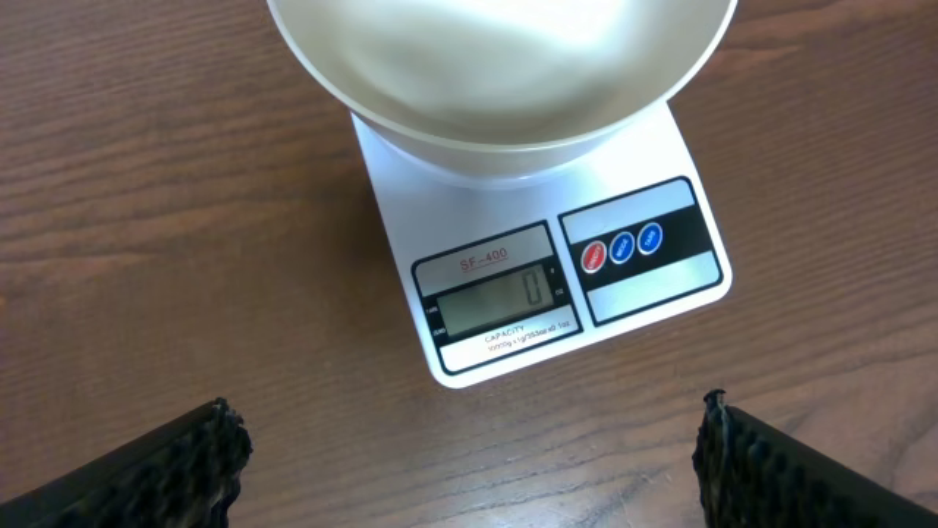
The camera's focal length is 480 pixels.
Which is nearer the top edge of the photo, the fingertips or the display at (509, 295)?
The display at (509, 295)
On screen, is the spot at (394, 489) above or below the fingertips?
Below
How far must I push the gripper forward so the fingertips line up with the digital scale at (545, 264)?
5.1 in
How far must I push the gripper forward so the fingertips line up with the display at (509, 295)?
4.8 in
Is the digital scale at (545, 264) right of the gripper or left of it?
Right
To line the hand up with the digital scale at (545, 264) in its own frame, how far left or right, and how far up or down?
Right by 1.4 in, down by 1.0 in
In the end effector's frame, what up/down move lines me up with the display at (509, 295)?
Down by 1.5 in
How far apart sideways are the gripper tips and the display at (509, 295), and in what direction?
Right by 0.7 in
